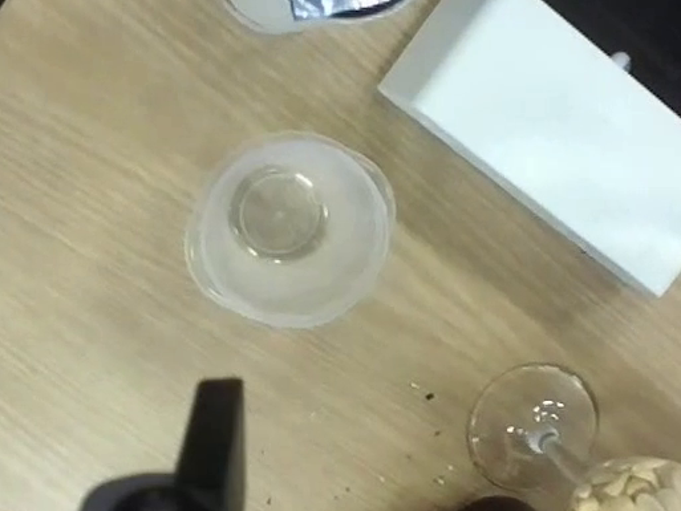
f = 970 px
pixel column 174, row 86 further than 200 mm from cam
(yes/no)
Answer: Yes.
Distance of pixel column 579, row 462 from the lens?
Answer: Maybe 597 mm.
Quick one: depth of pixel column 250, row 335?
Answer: Close to 544 mm.
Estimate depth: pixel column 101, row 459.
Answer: Approximately 543 mm.
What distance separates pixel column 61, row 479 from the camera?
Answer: Pixel column 61, row 479 sits about 541 mm away.
